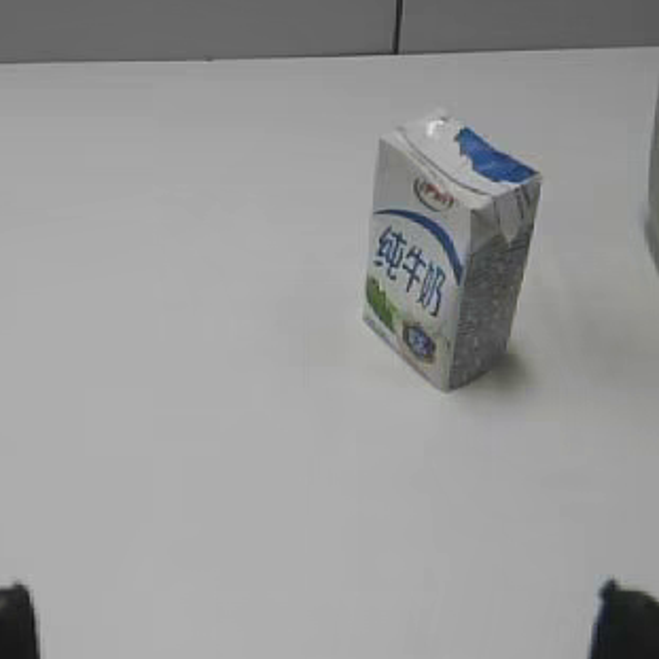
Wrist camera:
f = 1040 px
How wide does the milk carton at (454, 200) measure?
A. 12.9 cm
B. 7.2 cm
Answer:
B
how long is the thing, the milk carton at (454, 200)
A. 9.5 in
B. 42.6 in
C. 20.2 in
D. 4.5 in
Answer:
D
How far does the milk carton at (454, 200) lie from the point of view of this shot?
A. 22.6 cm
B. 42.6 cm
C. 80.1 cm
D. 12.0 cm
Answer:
B
